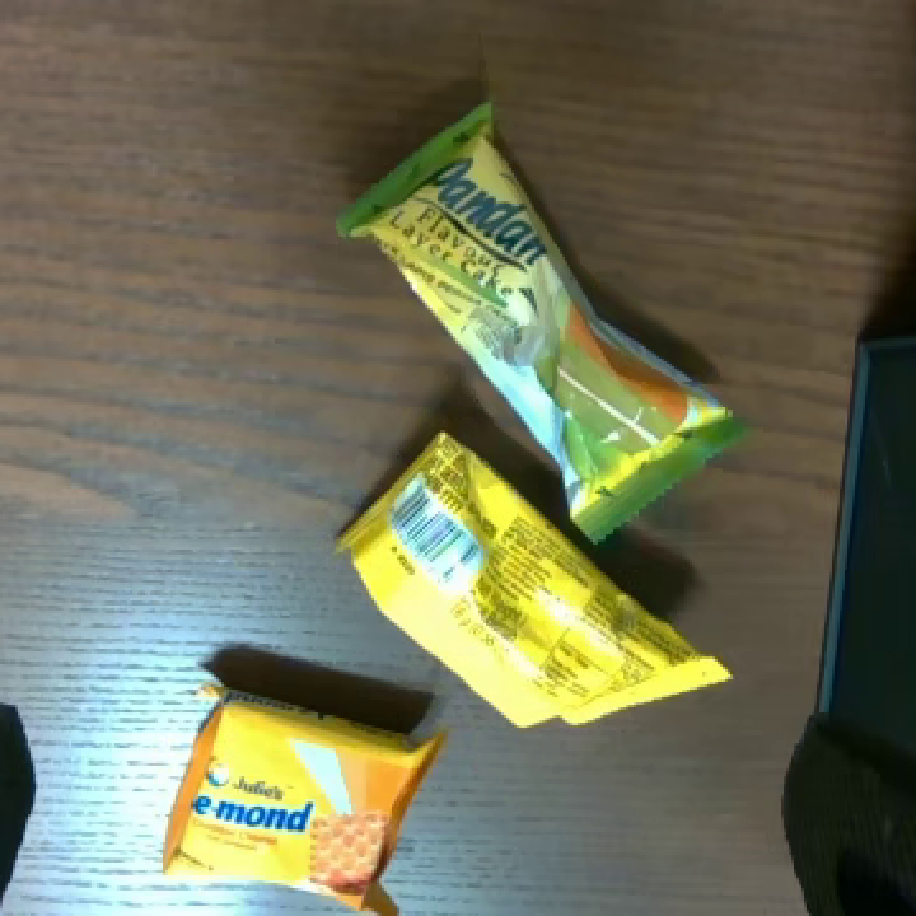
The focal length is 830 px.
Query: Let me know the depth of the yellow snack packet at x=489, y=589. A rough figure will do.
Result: Looks like 23 cm.
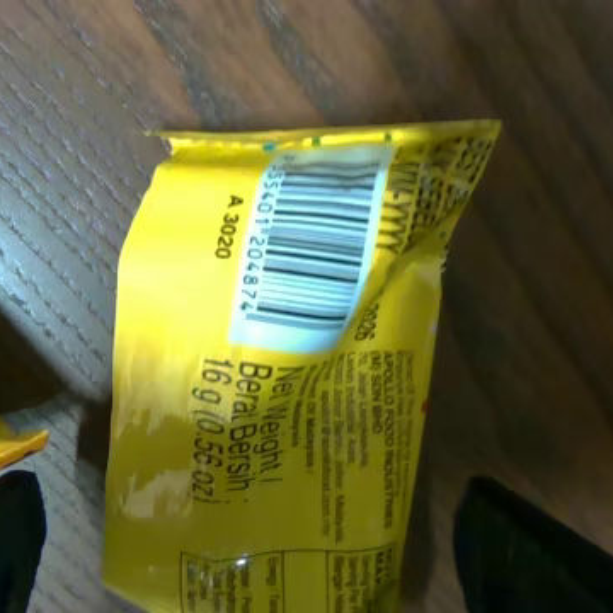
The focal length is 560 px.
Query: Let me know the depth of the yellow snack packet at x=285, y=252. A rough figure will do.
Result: Looks like 7 cm.
